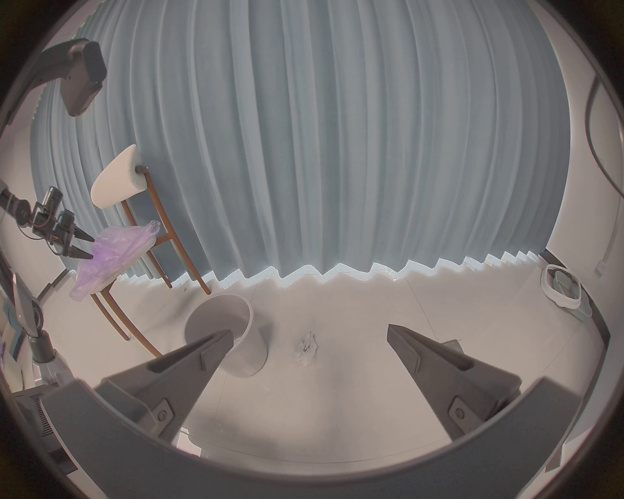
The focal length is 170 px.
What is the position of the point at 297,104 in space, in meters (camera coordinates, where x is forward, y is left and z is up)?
(0.473, 0.048, 0.508)

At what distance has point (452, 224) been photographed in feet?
2.340

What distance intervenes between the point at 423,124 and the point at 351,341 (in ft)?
2.820

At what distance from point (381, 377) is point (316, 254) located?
599 mm

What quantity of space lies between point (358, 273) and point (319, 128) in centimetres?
69.0

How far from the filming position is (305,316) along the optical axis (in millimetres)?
677

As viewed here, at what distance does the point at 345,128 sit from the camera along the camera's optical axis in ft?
1.676

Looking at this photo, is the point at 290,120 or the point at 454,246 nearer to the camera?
the point at 290,120

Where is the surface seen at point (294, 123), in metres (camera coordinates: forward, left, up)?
(0.522, 0.063, 0.461)

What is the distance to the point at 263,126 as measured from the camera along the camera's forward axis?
21.16 inches

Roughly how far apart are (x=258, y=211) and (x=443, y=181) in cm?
85.4

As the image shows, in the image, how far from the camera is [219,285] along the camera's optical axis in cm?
84.8

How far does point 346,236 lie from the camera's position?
78.0 centimetres

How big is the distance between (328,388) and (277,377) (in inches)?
6.75

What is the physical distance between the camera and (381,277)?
831 millimetres

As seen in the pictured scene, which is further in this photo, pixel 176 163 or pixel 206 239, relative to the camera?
pixel 206 239

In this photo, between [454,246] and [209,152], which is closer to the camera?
[209,152]

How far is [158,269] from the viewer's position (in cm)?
80.0

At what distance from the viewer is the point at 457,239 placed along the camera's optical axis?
0.763 metres

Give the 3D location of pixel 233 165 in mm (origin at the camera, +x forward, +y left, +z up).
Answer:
(611, 321, 347)

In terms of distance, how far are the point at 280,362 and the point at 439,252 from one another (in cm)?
94.5
